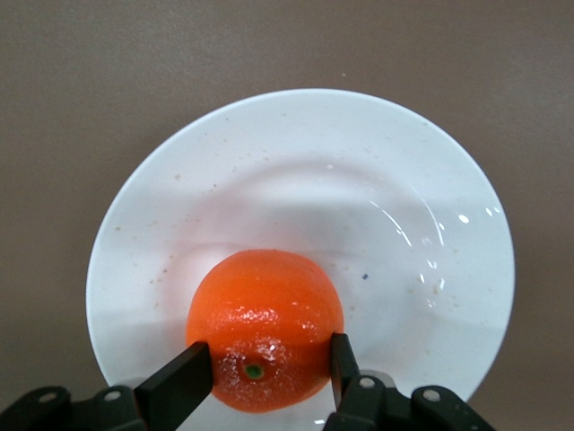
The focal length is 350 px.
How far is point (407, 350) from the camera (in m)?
0.211
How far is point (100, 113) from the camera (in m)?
0.182
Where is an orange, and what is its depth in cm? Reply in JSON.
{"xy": [264, 329], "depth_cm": 13.9}
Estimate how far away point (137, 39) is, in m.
0.176
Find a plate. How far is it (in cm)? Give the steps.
Position in the image: (448, 180)
Opposite edges: (97, 231), (513, 249)
Span in pixels = √((513 - 97)² + (249 - 231)²) = 416 px
Physical span ≈ 21.3 cm
Depth = focal length × physical span / span in pixels = 350 × 21.3 / 416 = 17.9 cm
